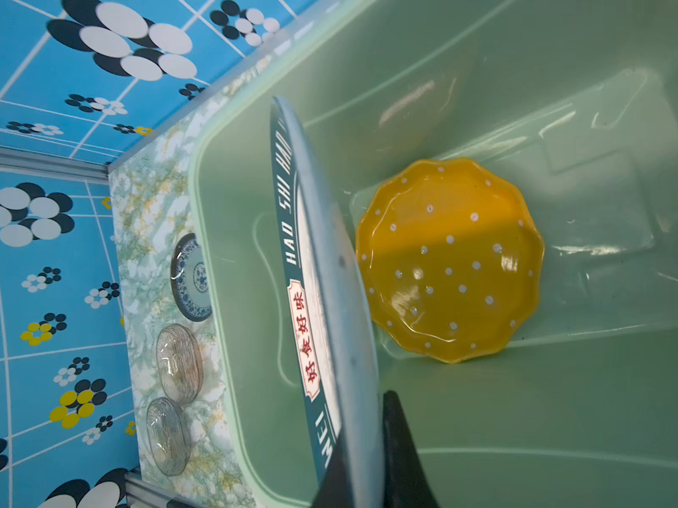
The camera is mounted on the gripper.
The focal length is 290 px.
please estimate depth for the spot at (644, 395)
I need it in inches. Roughly is fine. Reply in plain English. -> Close to 6 inches.
How far off is the spot at (90, 454) from whoever took this picture (inches)? Roughly is fine. Reply in plain English. -> That's 29 inches.
Is the spot at (61, 353) or the spot at (478, 355) the nearer one? Reply in plain English. -> The spot at (478, 355), it seems.
The spot at (393, 484) or the spot at (266, 117), farther from camera? Reply in plain English. -> The more distant is the spot at (266, 117).
Tell me the distance from the viewpoint to the spot at (373, 241). I need it in inches. Roughly is fine. Reply in plain English. -> 13 inches from the camera.
